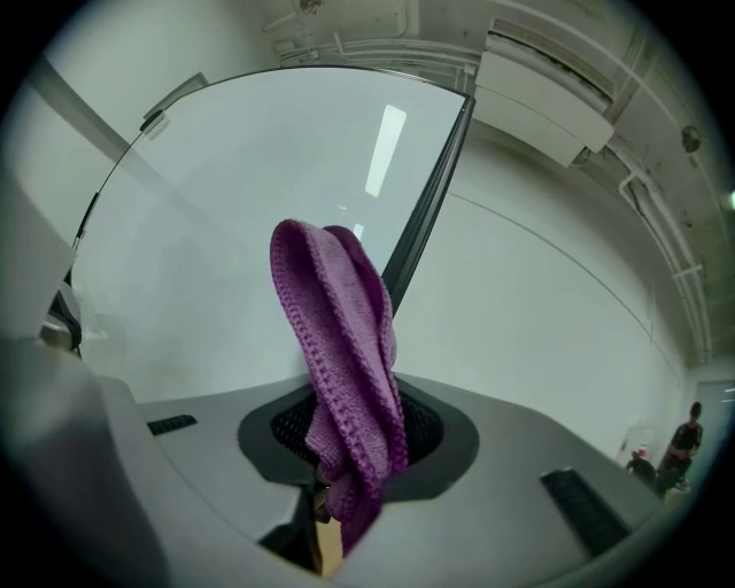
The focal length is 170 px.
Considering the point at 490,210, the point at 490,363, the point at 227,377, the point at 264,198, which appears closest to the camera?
the point at 227,377

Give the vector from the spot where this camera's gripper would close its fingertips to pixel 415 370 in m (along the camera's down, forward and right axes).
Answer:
(0.297, 0.588, 0.228)

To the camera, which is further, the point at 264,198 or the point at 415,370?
the point at 415,370

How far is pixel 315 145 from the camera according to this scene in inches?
6.22

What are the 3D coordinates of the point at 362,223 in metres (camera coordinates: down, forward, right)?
(-0.053, 0.134, -0.001)

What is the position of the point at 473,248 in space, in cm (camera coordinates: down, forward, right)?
(-20.8, 78.8, 55.9)

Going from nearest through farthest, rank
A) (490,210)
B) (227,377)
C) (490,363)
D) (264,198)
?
(227,377), (264,198), (490,363), (490,210)

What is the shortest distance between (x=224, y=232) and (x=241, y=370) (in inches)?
5.10

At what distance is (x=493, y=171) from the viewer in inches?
35.53

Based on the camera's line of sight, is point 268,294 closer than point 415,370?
Yes

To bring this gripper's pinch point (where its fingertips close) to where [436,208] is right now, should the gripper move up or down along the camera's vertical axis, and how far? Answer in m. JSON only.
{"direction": "up", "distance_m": 0.122}

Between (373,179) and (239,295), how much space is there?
0.509ft

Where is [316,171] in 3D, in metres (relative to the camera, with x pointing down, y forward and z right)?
(-0.116, 0.149, -0.047)

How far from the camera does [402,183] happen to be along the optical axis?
141 mm

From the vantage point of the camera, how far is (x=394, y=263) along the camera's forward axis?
125mm

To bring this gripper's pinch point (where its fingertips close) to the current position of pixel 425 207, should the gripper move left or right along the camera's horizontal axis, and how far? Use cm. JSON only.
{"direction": "right", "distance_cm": 5.8}

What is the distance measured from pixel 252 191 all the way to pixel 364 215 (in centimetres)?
12.4

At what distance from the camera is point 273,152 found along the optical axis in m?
0.16

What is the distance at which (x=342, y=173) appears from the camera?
5.78 inches

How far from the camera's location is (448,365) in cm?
67.6

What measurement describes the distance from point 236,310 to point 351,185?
0.15 meters

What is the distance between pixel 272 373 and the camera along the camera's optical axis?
0.368 ft

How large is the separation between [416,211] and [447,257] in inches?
29.87

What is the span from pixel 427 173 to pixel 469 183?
3.627 ft

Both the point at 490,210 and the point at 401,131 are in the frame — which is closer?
the point at 401,131

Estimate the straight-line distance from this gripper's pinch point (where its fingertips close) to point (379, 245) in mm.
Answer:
91

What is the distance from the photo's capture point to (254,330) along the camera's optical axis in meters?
0.12
